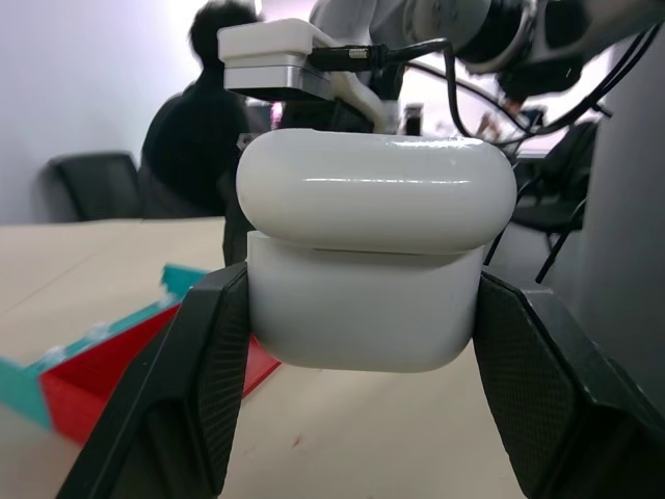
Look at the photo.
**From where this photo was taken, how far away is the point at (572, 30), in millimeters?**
282

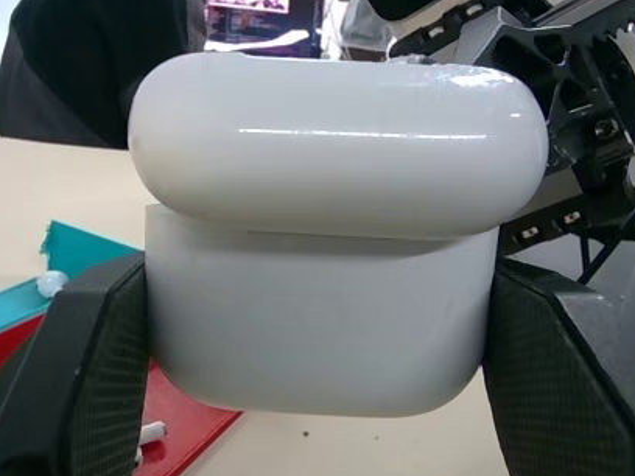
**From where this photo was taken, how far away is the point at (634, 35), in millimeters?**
144

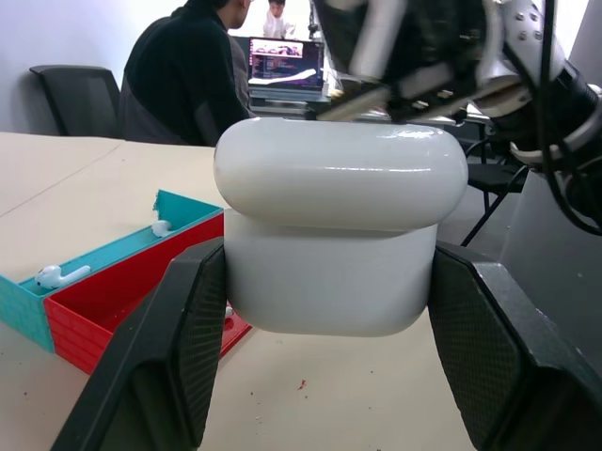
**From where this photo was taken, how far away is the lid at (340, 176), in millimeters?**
72

